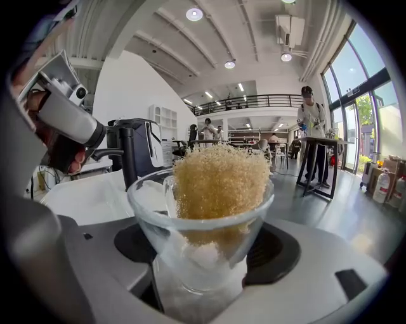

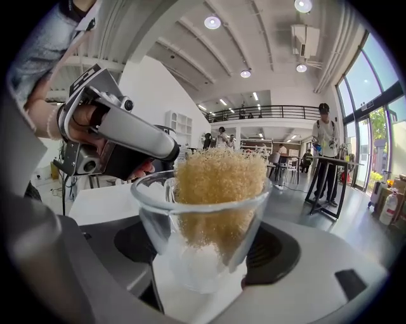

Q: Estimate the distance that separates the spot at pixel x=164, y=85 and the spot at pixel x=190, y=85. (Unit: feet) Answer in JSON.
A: {"answer_ft": 16}
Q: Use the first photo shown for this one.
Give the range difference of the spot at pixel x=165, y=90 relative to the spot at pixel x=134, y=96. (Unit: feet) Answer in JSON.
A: {"answer_ft": 3}
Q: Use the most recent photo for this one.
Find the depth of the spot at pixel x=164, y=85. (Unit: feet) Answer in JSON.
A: {"answer_ft": 8}
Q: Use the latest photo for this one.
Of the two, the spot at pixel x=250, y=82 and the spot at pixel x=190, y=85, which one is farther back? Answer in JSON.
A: {"answer": "spot at pixel x=190, y=85"}
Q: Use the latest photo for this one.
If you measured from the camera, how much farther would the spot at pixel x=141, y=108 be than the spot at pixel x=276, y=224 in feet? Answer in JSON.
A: {"answer_ft": 4}
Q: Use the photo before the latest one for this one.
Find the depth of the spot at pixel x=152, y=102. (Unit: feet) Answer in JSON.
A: {"answer_ft": 8}
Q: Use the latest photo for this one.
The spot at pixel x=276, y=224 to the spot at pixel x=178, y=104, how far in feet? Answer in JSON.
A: {"answer_ft": 13}
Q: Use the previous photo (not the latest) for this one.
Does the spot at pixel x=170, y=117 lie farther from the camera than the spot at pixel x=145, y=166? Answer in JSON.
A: {"answer": true}
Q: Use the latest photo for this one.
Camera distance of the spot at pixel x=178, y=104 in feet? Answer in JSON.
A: {"answer_ft": 10}
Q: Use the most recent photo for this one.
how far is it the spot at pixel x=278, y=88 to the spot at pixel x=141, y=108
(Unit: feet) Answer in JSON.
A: {"answer_ft": 23}
